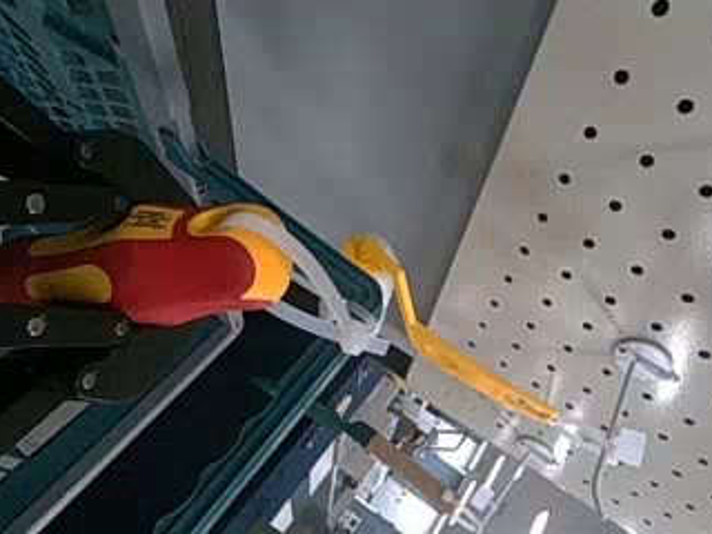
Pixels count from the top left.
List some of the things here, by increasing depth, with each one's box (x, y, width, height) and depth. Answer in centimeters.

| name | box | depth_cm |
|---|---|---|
| yellow plastic tool | [343, 236, 215, 189] | 25.8 |
| metal pegboard hook | [592, 338, 87, 180] | 29.4 |

